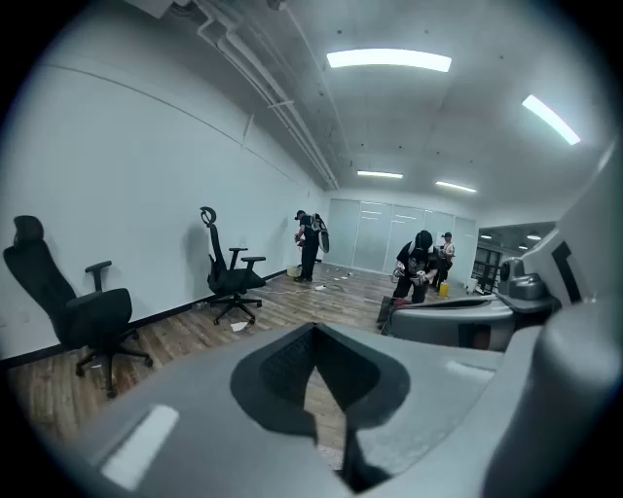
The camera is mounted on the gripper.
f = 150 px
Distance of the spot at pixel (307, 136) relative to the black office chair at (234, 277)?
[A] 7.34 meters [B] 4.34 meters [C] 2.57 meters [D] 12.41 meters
[C] 2.57 meters
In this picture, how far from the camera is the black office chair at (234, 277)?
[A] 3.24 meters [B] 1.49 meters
[B] 1.49 meters
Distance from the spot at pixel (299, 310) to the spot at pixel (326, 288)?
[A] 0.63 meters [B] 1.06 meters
[B] 1.06 meters
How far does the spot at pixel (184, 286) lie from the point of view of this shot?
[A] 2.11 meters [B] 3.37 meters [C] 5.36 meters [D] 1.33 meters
[D] 1.33 meters
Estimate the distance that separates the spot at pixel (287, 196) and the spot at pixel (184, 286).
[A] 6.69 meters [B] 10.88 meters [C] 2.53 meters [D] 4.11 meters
[C] 2.53 meters
